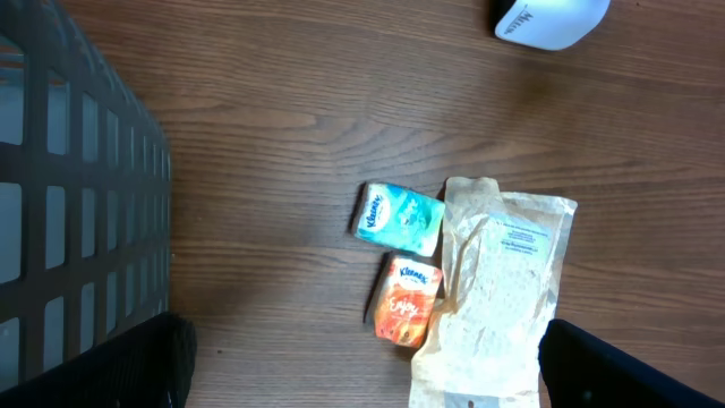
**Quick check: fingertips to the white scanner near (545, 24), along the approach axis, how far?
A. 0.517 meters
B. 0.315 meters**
B

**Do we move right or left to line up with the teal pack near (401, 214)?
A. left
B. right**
B

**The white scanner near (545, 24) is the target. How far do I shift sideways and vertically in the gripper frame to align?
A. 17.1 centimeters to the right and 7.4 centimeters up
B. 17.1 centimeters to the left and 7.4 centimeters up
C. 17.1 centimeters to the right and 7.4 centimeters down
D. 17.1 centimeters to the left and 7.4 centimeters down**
A

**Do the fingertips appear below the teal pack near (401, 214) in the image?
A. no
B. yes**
B

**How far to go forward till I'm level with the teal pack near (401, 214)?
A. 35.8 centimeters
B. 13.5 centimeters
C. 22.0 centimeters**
C

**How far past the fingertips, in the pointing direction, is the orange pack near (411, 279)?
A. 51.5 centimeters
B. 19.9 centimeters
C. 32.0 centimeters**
B

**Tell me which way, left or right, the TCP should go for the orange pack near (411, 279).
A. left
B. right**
B

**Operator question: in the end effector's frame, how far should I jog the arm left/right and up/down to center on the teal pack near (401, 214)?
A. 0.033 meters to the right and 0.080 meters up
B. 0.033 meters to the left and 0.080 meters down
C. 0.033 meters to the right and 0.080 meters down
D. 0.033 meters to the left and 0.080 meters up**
C

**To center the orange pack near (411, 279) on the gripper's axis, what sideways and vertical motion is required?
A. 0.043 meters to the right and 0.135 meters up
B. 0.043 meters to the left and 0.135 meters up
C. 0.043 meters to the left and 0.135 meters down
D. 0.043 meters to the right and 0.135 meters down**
D

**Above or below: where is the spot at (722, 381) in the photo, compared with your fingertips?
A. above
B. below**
B

